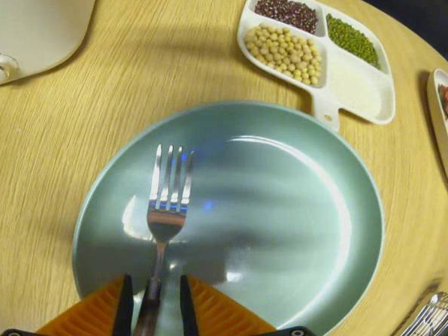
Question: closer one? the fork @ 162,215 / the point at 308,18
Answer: The fork @ 162,215 is closer to the camera.

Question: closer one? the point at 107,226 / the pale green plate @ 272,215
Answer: The point at 107,226 is closer to the camera.

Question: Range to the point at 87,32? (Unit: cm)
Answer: About 18.1 centimetres from the camera.

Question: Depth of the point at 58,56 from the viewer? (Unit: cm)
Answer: 14.5 centimetres or so.

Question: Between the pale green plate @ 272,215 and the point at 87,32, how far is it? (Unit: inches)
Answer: Straight line: 9.8 inches.

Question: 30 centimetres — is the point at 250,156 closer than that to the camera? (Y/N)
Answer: Y

